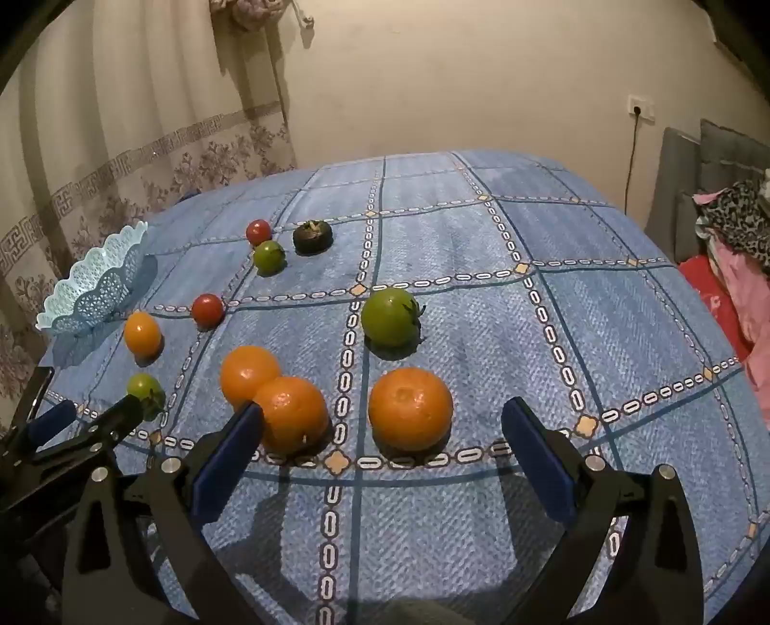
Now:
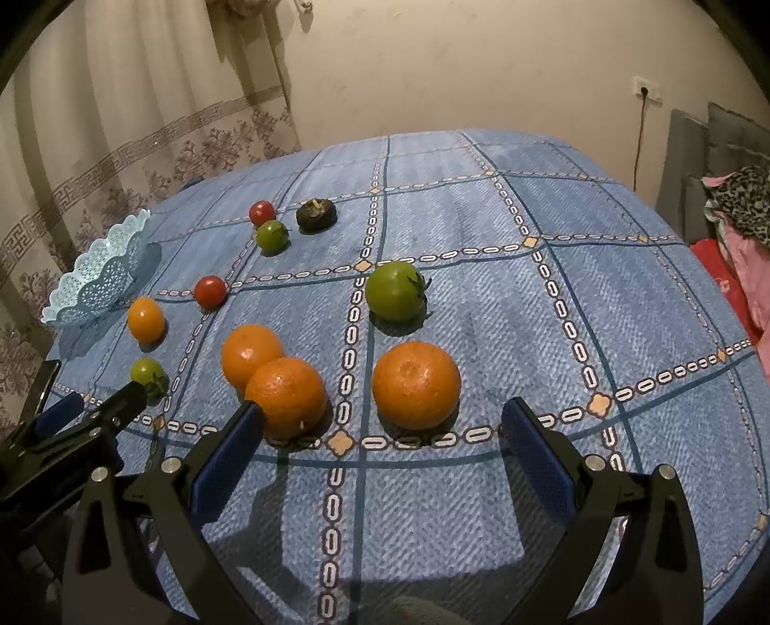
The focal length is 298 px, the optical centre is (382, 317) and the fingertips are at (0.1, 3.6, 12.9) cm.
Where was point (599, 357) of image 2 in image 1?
[586, 381]
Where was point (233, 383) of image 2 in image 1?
[232, 402]
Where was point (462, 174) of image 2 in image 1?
[456, 198]
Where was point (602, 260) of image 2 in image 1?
[591, 285]
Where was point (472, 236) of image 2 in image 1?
[466, 262]
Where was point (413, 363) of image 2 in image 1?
[408, 388]
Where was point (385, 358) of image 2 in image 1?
[380, 383]
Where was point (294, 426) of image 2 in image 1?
[296, 441]
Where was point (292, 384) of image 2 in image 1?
[293, 401]
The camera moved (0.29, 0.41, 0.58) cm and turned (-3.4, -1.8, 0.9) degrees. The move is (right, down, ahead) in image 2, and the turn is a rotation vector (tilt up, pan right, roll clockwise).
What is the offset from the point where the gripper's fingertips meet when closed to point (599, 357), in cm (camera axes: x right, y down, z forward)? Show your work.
In image 1: (586, 381)
Lens distortion: too large to triangulate
Estimated depth: about 12.3 cm
Right of the camera: about 11.2 cm
Down from the camera: about 2.1 cm
Offset = (right, down, depth) - fingertips = (11.2, 2.1, 12.3) - (0.1, 3.6, 12.9) = (11.1, -1.5, -0.6) cm
Between the fingers? no
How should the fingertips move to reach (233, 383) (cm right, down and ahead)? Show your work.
In image 1: (232, 402)
Lens distortion: too large to triangulate
Estimated depth: about 13.7 cm
Right of the camera: about -7.7 cm
Down from the camera: about 3.4 cm
Offset = (right, down, depth) - fingertips = (-7.7, 3.4, 13.7) - (0.1, 3.6, 12.9) = (-7.8, -0.2, 0.8) cm
Between the fingers? no
